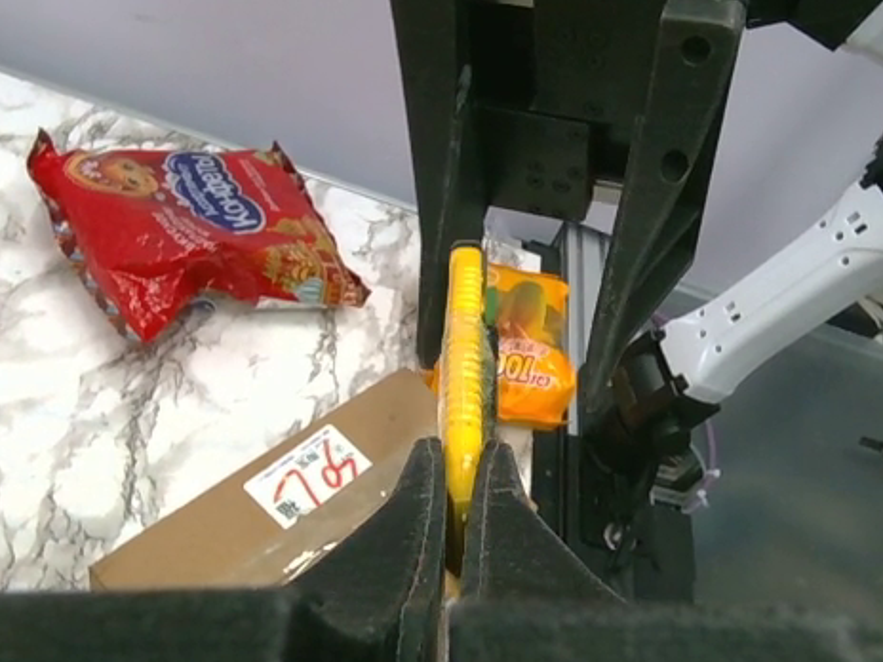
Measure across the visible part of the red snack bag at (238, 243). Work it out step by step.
True span ≈ 22.4 cm
Edges: (55, 233), (338, 249)
Span in pixels = √((338 − 55)² + (249 − 233)²) = 283 px
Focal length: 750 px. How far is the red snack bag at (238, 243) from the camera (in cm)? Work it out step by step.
Depth = focal length × true span ÷ span in pixels = 750 × 22.4 ÷ 283 = 59.4 cm
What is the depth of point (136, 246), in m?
0.564
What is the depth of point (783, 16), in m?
0.293
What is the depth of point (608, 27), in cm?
21.9
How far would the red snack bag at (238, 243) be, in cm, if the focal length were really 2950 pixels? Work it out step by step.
Depth = focal length × true span ÷ span in pixels = 2950 × 22.4 ÷ 283 = 233.5 cm
